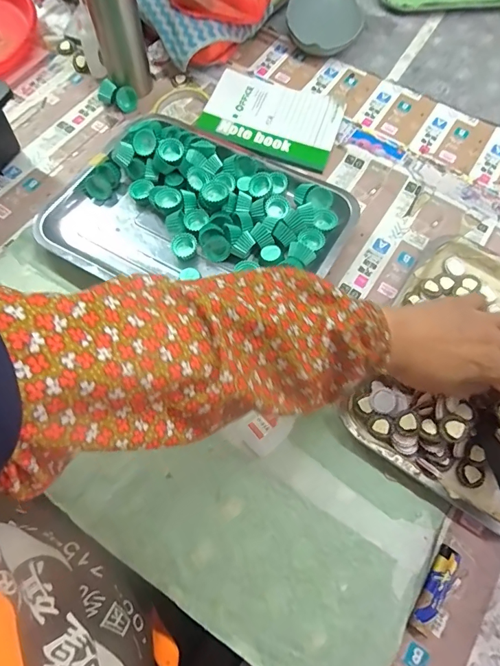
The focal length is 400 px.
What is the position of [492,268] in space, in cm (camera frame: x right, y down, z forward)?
(31.2, -8.2, 51.7)

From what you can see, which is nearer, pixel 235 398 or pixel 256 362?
pixel 235 398

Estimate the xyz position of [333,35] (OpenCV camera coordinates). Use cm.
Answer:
(14.4, -51.3, 69.4)

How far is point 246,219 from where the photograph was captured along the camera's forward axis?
50.2 cm

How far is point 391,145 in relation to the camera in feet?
1.993

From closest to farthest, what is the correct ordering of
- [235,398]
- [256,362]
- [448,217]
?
[235,398] < [256,362] < [448,217]

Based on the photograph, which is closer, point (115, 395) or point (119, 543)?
point (115, 395)

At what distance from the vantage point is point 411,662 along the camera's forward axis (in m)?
0.365

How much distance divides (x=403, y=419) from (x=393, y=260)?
0.220 metres

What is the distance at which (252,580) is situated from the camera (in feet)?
1.269

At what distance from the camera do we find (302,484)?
41.4 centimetres

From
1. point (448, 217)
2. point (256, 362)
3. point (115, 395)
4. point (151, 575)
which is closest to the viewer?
point (115, 395)

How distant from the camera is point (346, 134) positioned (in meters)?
0.609

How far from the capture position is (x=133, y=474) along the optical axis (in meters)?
0.414

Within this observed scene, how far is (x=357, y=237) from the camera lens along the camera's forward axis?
544 millimetres

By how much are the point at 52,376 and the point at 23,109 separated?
613mm

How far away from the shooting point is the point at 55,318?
0.197m

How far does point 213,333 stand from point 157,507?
0.245m

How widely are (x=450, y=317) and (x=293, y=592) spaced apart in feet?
0.964

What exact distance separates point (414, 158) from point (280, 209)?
237 mm

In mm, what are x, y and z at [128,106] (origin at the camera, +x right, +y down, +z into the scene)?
(-188, -349, 621)

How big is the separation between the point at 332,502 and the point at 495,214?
454 mm

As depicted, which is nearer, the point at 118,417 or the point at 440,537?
the point at 118,417
